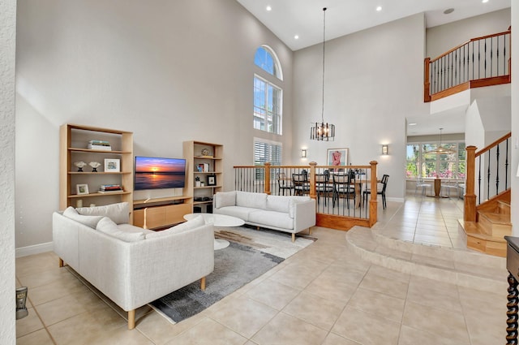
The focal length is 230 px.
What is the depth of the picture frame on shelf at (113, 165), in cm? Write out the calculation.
Edge pixels: (103, 165), (120, 165)
True span: about 30.2 cm
Span in the image = 120 - 103 = 17 px
Distance = focal length * true span / span in the image = 230 * 30.2 / 17 = 408.6 cm
